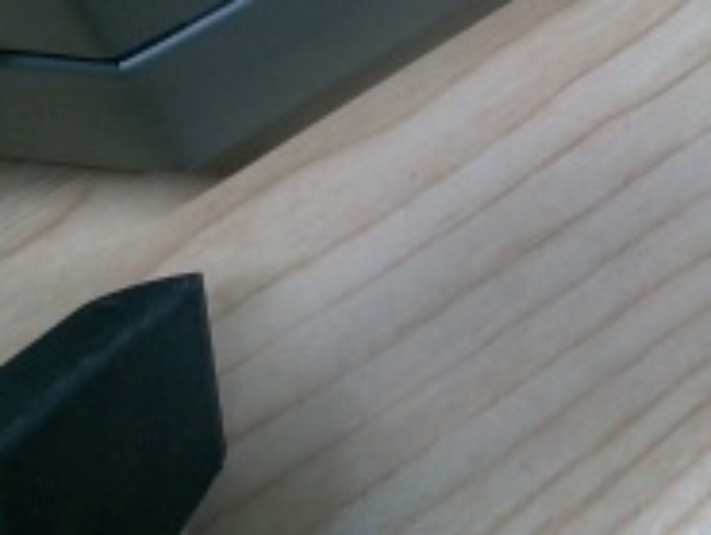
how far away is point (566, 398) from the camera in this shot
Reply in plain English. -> Along the camera's viewing axis, point (566, 398) is 3.7 inches out.
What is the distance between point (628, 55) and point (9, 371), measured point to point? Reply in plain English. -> Going straight from point (628, 55) to point (9, 371) covers 3.5 inches.
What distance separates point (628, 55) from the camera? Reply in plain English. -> In this image, the depth of point (628, 55) is roughly 4.5 inches.
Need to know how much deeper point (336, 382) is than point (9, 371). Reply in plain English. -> Subtracting the depth of point (9, 371) from that of point (336, 382) gives 1.2 inches.
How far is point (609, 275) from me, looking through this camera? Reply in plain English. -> The distance from the camera to point (609, 275) is 4.0 inches.
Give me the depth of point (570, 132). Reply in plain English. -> The range from the camera to point (570, 132) is 4.4 inches.
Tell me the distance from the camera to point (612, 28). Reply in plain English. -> The depth at point (612, 28) is 4.6 inches.
